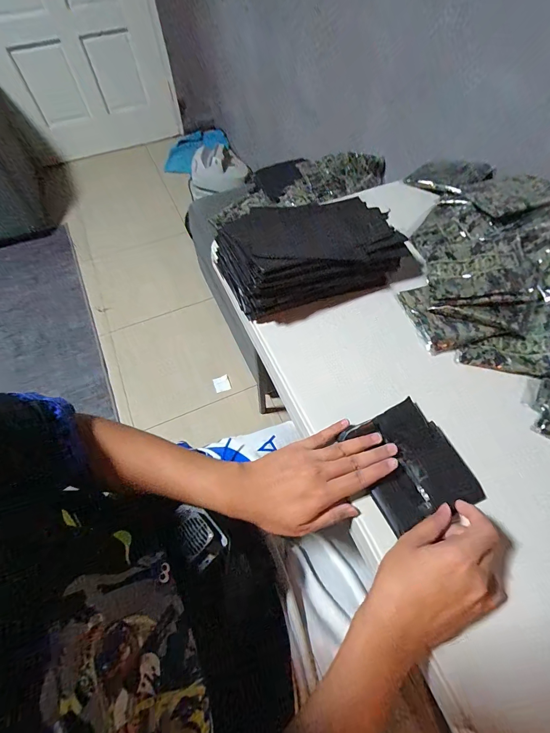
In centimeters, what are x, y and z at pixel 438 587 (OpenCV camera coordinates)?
(14.6, 19.7, 29.7)

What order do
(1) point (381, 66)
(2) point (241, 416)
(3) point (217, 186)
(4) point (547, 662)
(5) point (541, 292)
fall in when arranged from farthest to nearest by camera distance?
1. (3) point (217, 186)
2. (2) point (241, 416)
3. (1) point (381, 66)
4. (5) point (541, 292)
5. (4) point (547, 662)

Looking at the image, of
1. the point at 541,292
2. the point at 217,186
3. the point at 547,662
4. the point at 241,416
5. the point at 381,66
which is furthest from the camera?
the point at 217,186

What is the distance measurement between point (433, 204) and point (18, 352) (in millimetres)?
1606

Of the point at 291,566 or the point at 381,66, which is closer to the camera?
the point at 291,566

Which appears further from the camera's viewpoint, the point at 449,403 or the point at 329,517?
the point at 449,403

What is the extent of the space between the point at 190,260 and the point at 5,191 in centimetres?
95.4

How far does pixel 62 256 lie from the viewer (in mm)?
1720

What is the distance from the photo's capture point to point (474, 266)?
521 millimetres

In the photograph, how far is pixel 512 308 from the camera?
481 millimetres

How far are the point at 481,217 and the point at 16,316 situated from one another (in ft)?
5.903

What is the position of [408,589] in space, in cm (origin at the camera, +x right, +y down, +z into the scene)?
(12.2, 20.4, 30.4)

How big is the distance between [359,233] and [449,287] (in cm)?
16.2

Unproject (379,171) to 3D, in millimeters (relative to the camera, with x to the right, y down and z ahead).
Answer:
(304, -571, 974)

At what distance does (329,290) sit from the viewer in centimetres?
52.6

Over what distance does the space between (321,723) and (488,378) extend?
439 millimetres

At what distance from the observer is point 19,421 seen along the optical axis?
0.356m

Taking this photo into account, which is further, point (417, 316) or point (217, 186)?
point (217, 186)

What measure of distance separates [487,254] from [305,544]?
539mm

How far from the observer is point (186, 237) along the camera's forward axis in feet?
5.739

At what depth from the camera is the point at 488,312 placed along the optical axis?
0.492 m

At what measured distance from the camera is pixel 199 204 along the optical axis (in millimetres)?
1328

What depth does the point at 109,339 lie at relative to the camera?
153.3 cm
